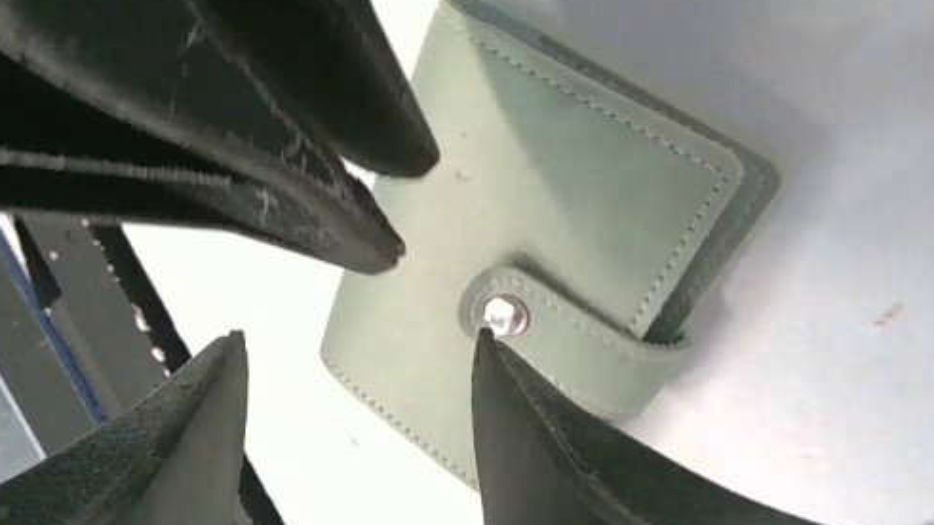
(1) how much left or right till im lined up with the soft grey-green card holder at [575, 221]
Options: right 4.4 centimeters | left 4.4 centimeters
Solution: right 4.4 centimeters
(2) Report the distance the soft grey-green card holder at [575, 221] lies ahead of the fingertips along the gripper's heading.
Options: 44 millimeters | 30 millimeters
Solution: 30 millimeters
